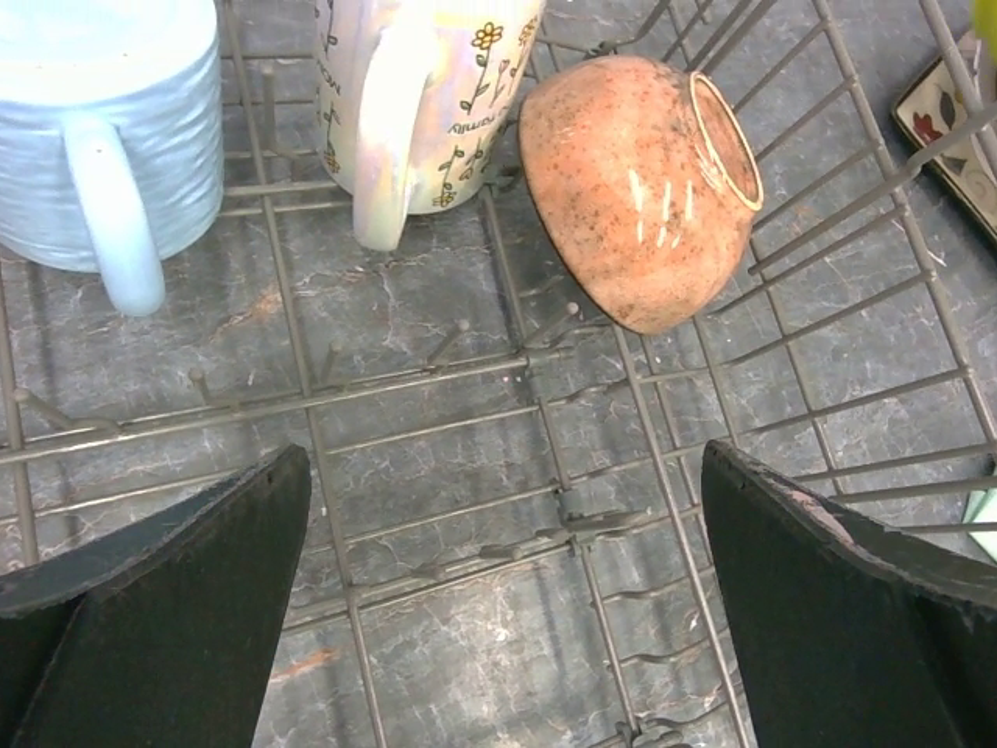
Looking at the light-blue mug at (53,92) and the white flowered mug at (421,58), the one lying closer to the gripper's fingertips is the white flowered mug.
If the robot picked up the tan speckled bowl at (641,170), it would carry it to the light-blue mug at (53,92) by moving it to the left in the frame.
